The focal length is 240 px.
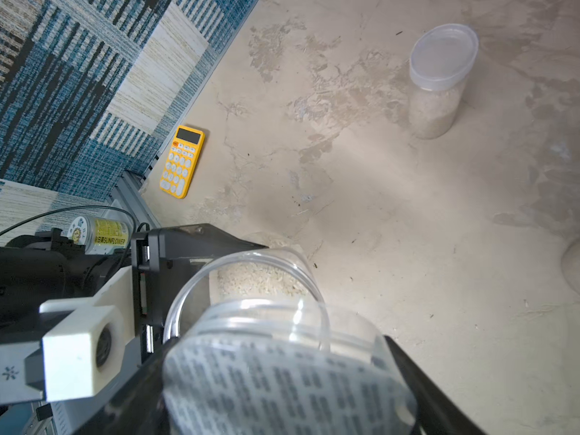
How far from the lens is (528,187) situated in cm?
28.9

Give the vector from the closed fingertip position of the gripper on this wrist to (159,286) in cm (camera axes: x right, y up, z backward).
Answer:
(-9.7, 0.0, -8.9)

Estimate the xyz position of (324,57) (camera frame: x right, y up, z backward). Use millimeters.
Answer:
(60, 261, -428)

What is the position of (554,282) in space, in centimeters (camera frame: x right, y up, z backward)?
(27.5, -6.3, -26.8)

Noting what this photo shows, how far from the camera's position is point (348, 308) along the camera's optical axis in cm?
34.4

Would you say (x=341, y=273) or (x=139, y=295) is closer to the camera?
(x=139, y=295)

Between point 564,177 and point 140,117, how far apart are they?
73.9 cm

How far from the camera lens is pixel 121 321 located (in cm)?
13.6

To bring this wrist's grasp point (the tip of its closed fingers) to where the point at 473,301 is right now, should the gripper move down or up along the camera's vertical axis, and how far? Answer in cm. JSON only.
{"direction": "down", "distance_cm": 4.0}

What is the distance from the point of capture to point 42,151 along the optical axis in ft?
1.558

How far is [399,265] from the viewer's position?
12.89 inches

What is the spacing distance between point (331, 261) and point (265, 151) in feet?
0.713

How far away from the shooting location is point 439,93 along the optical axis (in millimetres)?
252

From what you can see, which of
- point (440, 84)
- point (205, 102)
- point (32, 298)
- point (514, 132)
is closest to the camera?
point (32, 298)

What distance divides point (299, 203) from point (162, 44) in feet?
1.478

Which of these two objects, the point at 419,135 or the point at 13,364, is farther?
the point at 419,135

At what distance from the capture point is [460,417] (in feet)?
0.207

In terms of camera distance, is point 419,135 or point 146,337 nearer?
point 146,337

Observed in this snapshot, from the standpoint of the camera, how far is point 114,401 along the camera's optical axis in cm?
6.3

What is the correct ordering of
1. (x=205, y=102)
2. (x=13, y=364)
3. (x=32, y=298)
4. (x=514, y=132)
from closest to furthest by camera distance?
1. (x=13, y=364)
2. (x=32, y=298)
3. (x=514, y=132)
4. (x=205, y=102)

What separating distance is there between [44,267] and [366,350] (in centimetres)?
23.5

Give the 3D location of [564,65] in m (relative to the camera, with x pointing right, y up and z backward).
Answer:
(0.316, 0.163, -0.294)

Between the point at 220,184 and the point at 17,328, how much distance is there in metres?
0.375

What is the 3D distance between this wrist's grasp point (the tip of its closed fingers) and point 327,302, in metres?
0.275

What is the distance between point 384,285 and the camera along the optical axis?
13.04 inches

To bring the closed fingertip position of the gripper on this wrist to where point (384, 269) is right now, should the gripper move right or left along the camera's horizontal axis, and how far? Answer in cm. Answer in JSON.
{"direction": "right", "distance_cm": 13.0}

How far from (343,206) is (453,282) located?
6.33 inches
